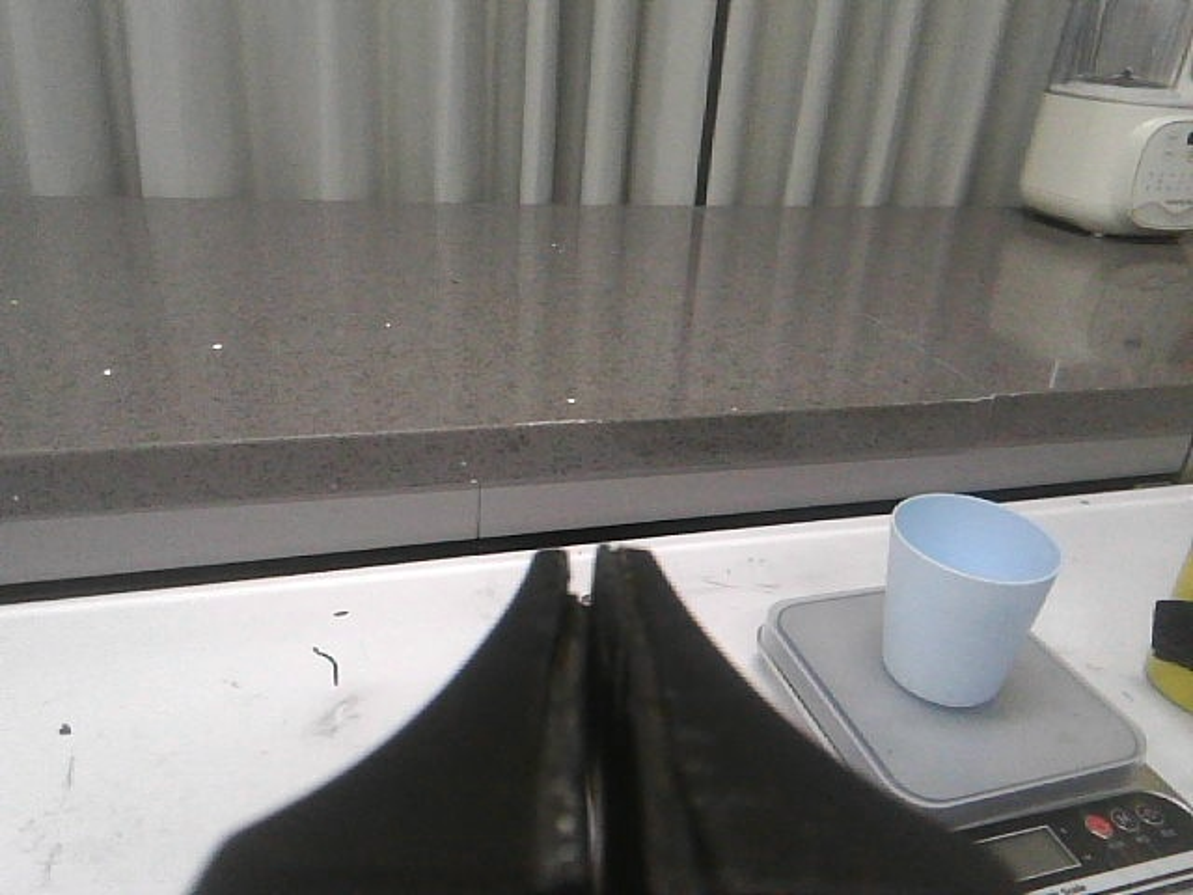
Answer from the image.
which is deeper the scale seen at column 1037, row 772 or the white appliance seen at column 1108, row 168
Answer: The white appliance.
